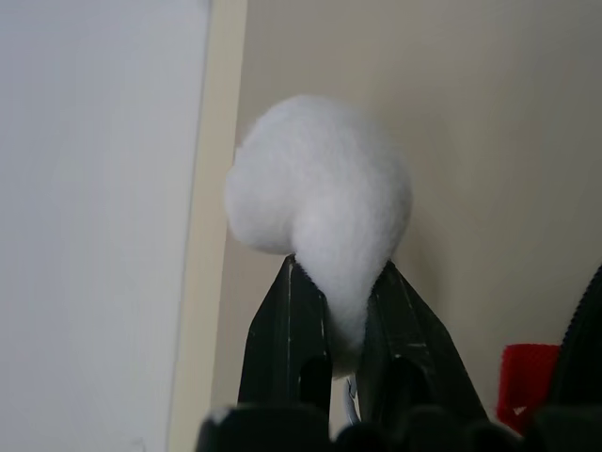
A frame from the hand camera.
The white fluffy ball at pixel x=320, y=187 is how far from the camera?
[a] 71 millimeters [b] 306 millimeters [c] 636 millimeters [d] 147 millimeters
a

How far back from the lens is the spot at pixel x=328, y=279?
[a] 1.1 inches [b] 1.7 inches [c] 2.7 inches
c

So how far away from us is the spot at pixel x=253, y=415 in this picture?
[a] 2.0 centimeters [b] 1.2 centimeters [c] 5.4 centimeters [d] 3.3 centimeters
c

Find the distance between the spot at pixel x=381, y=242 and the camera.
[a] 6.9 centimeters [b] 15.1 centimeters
a

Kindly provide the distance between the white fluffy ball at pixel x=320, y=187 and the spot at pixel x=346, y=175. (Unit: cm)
0.5 centimeters

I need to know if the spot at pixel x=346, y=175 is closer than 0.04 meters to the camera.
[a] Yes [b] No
b

